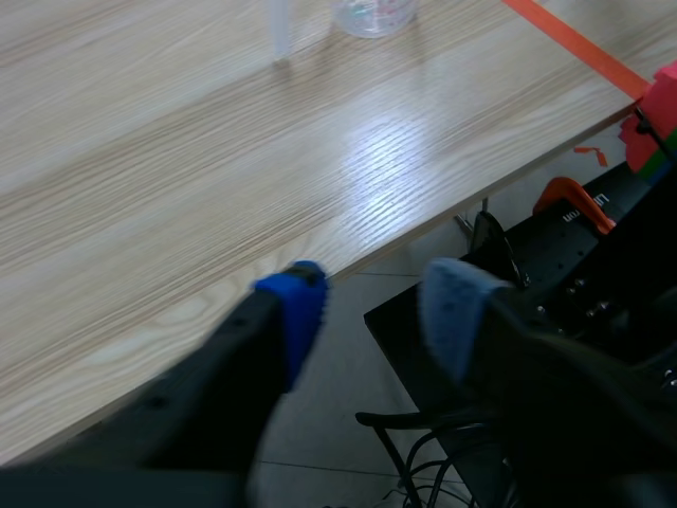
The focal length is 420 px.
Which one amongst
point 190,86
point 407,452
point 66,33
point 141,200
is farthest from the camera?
point 407,452

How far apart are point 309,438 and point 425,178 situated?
2.552ft

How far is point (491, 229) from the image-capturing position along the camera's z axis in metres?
0.49

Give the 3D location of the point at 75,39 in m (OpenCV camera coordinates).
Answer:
(-0.259, -0.217, 0.400)

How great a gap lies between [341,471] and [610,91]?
83.3cm

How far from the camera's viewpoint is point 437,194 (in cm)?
28.1

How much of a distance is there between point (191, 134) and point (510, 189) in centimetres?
98.4

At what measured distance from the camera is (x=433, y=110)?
312 millimetres

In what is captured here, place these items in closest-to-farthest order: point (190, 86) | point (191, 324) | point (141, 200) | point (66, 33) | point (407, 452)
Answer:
point (191, 324), point (141, 200), point (190, 86), point (66, 33), point (407, 452)

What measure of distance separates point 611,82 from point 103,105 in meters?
0.41

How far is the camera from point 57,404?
24.7 centimetres

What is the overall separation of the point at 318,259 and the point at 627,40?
0.30m

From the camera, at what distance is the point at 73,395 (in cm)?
24.9

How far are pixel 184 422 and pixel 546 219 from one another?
0.52 m

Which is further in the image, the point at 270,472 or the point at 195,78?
the point at 270,472

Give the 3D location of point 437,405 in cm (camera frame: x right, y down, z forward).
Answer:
(10.4, 15.6, 45.1)

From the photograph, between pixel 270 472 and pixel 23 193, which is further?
pixel 270 472

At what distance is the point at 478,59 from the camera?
330 mm

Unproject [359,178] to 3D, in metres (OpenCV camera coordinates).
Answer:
(0.012, -0.059, 0.294)

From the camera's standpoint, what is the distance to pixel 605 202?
0.51m

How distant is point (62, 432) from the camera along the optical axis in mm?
242

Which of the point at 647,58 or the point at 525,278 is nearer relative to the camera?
the point at 647,58

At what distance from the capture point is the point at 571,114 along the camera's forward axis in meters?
0.30
